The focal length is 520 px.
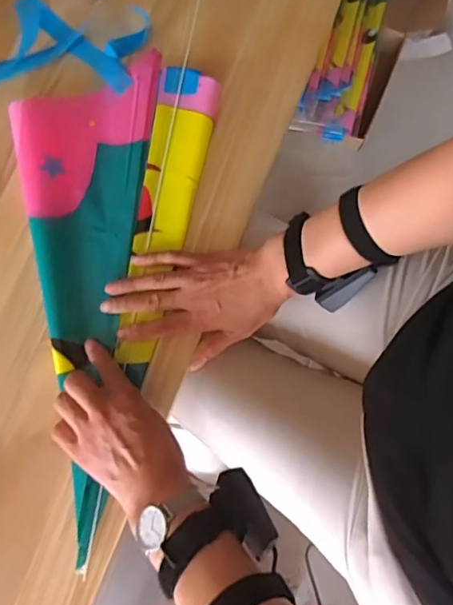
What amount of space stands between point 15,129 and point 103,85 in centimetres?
10.8

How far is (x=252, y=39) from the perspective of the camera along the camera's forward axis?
60.2cm

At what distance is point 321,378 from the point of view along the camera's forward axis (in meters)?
0.59

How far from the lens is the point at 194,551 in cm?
41.4

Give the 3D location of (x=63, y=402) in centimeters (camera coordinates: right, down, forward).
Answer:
(-14.8, 8.9, 49.6)

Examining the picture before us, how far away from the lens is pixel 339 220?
0.45 m

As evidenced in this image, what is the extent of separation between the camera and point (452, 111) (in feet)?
4.00

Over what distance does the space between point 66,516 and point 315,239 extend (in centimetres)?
36.6

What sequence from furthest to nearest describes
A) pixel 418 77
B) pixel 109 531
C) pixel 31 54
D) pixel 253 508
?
pixel 418 77 → pixel 31 54 → pixel 109 531 → pixel 253 508

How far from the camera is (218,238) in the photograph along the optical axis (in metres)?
0.56

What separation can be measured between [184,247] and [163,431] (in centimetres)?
19.0

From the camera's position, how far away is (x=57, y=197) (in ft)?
1.85

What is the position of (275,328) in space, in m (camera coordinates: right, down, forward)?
(0.056, 0.028, 0.599)

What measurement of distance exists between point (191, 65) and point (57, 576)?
551mm

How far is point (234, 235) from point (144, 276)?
104 millimetres

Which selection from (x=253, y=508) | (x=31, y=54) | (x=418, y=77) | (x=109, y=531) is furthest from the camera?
(x=418, y=77)

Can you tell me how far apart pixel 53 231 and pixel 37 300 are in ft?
0.26

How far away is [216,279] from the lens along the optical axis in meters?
0.53

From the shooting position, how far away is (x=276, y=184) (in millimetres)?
1116

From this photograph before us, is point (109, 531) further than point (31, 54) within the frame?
No

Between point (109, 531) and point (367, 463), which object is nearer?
point (367, 463)

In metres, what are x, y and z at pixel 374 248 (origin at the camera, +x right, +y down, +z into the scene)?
(0.127, -0.047, 0.442)

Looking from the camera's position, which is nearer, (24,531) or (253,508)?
(253,508)
